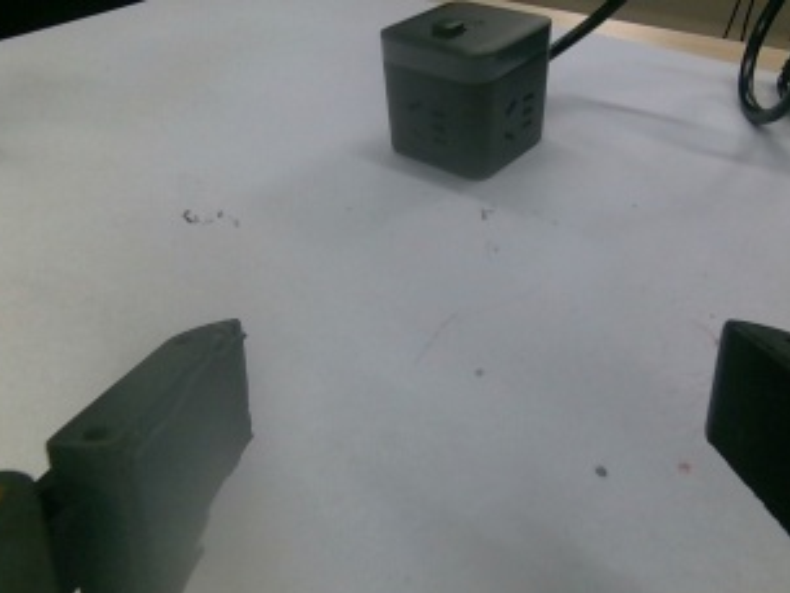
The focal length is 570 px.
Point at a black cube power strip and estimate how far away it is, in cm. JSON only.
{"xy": [467, 53], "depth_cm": 22.4}
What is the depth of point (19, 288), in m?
0.220
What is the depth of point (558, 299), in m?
0.198
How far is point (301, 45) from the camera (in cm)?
40.2
